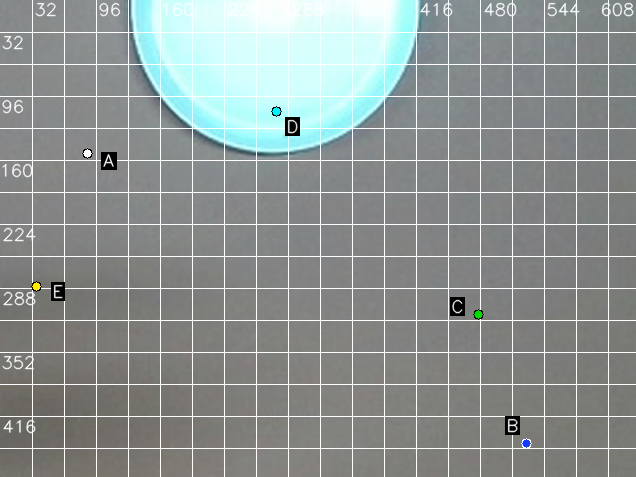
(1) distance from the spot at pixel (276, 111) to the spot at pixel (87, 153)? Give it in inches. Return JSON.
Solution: {"answer_in": 5.1}
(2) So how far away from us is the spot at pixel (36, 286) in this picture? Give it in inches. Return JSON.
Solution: {"answer_in": 23.6}
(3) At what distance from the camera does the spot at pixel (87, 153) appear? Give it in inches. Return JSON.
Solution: {"answer_in": 23.4}
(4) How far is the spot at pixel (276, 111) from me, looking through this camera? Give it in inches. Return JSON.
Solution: {"answer_in": 23.9}
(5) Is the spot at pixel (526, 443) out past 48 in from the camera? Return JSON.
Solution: {"answer": false}
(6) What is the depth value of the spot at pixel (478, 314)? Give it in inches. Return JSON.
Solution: {"answer_in": 25.5}
